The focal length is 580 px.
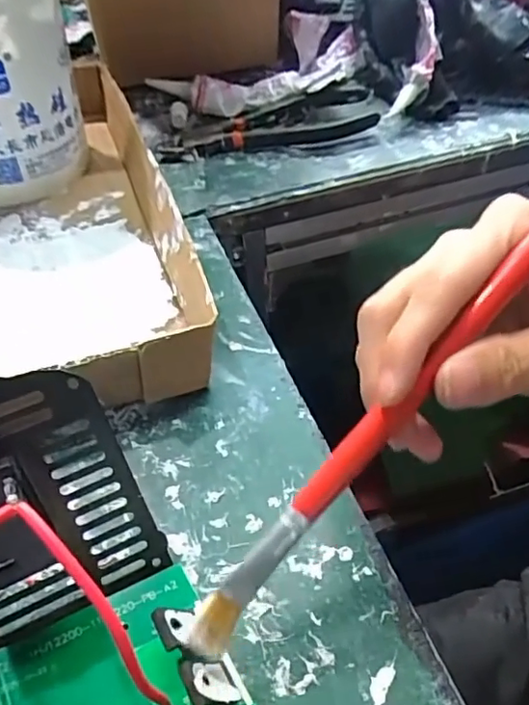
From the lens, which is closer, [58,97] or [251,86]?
[58,97]

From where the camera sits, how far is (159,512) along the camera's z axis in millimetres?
241

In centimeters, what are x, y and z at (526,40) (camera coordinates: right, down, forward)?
(19.3, -21.8, 48.0)

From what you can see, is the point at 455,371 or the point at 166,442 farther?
the point at 166,442

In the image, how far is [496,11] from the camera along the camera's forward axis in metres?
0.499

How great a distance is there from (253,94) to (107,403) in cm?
29.3

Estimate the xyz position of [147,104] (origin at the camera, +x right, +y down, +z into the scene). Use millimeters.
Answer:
(-89, -180, 502)

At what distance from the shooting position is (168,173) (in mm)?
434

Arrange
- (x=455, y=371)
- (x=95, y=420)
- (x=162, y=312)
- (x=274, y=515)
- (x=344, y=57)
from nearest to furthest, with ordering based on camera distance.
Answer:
1. (x=455, y=371)
2. (x=95, y=420)
3. (x=274, y=515)
4. (x=162, y=312)
5. (x=344, y=57)

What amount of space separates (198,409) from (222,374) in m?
0.026

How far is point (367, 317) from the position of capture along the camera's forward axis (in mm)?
209

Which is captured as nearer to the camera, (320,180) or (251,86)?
(320,180)

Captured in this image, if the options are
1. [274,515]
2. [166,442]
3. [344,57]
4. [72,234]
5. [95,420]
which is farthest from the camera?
[344,57]

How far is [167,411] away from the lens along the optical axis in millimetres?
281

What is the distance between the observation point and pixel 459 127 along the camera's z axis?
0.462 m

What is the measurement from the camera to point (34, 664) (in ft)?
0.628

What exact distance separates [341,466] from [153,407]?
0.125 metres

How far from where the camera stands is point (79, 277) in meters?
0.351

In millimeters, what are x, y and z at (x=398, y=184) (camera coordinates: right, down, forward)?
(93, -109, 434)

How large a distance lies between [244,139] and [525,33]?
22.7 centimetres

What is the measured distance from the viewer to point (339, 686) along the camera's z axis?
187mm

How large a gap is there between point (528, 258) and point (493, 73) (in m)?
0.350

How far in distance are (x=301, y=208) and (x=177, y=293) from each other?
4.95 inches
